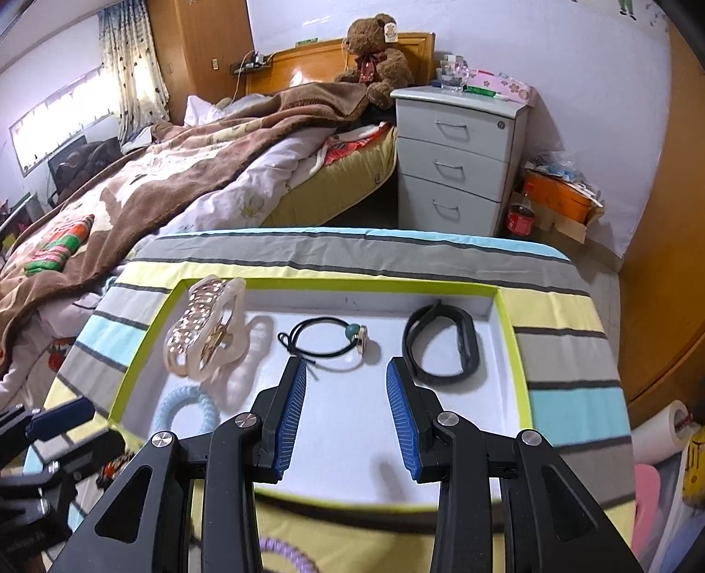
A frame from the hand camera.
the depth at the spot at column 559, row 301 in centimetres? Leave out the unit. 22.1
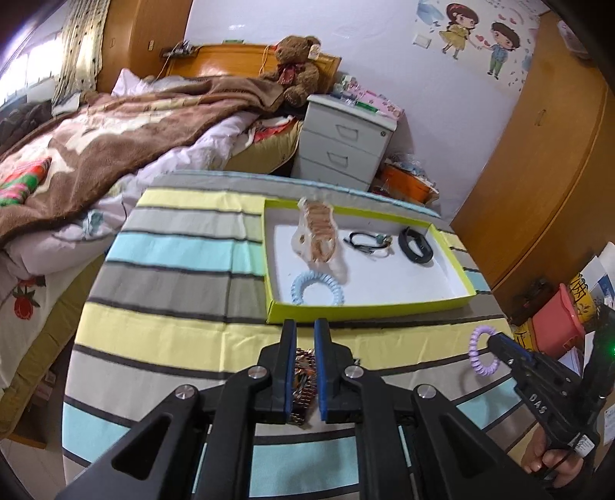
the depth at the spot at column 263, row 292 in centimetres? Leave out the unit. 22.5
